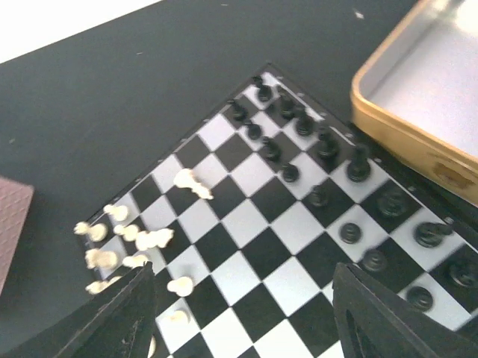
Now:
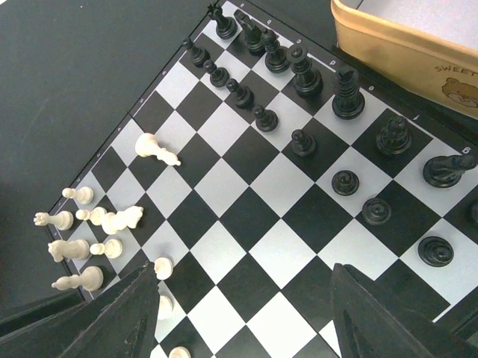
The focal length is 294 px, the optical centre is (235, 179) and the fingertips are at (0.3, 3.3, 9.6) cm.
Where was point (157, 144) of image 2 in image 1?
[194, 179]
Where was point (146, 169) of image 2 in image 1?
[179, 198]
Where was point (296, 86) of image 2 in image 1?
[318, 150]
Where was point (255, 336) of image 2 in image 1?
[260, 356]
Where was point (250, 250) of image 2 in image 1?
[264, 280]
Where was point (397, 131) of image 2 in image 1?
[396, 198]
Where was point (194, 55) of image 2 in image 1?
[235, 111]
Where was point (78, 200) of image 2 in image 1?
[114, 216]
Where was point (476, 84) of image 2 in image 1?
[457, 171]
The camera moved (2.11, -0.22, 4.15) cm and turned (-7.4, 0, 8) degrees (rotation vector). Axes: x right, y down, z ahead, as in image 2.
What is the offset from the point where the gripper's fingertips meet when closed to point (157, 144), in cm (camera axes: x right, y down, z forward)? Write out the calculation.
In image 1: (194, 179)
Lens distortion: small
Without the rotation = (194, 179) rotated by (7.4, 0, -8) degrees = (191, 147)
Shift in x = 191 - 157 = 34 px
Pixels from centre = 191 - 235 = -44 px
Depth = (focal length * move right - pixels from centre * move ahead) / shift = (294 * 2.11 - (-44) * 4.15) / 34 = (620.34 - (-182.6)) / 34 = 802.94 / 34 = 23.6 cm
Right of the camera = (x - centre x) * depth / focal length = (157 - 235) * 23.6 / 294 = -6.3 cm
Down from the camera = (y - centre y) * depth / focal length = (144 - 179) * 23.6 / 294 = -2.8 cm
Offset = (right, down, depth) - fingertips = (-6.3, -2.8, 23.6) - (0.3, 3.3, 9.6) = (-6.6, -6.1, 14.0) cm
Between the fingers? no
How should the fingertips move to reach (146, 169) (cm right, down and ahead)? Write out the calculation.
In image 1: (179, 198)
Lens distortion: small
Without the rotation = (179, 198) rotated by (7.4, 0, -8) degrees = (180, 168)
Shift in x = 180 - 146 = 34 px
Pixels from centre = 180 - 235 = -55 px
Depth = (focal length * move right - pixels from centre * move ahead) / shift = (294 * 2.11 - (-55) * 4.15) / 34 = (620.34 - (-228.25)) / 34 = 848.59 / 34 = 25.0 cm
Right of the camera: about -7.7 cm
Down from the camera: about -0.9 cm
Offset = (right, down, depth) - fingertips = (-7.7, -0.9, 25.0) - (0.3, 3.3, 9.6) = (-8.0, -4.2, 15.4) cm
Between the fingers? no
